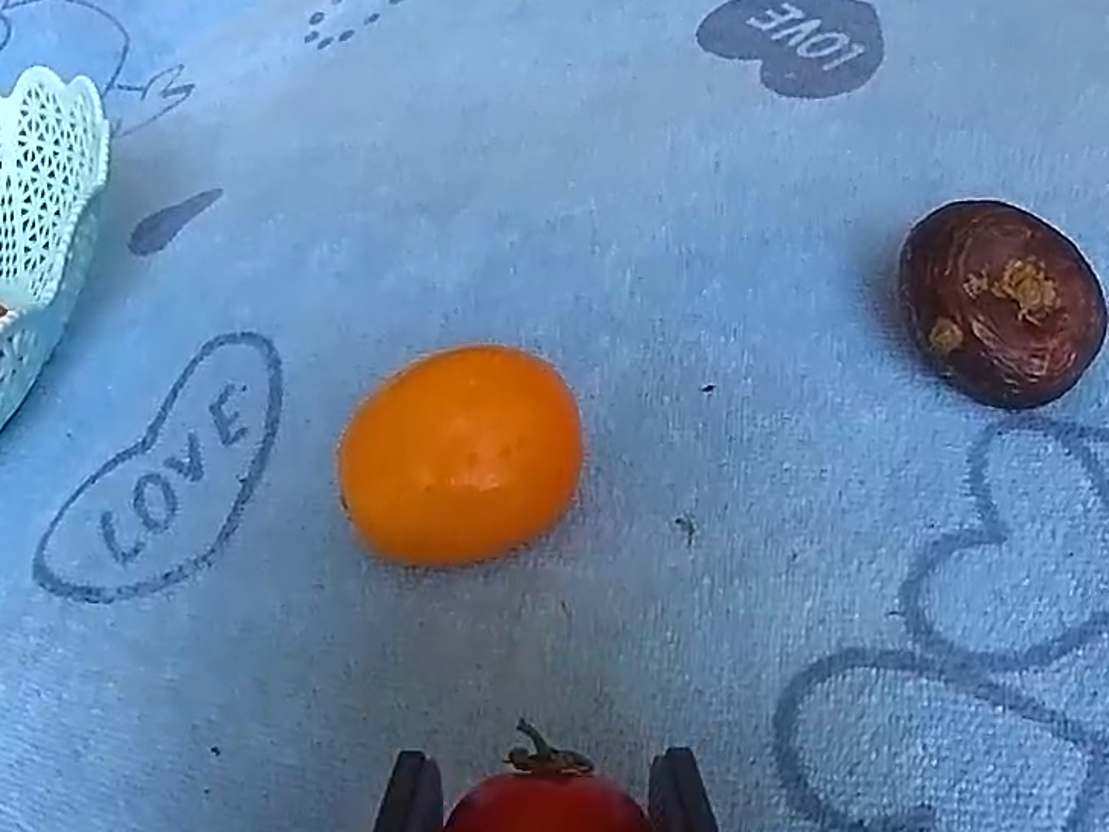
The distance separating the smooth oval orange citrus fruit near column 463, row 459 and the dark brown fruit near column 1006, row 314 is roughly 10 cm.
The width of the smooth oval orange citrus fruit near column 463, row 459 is 4 cm.
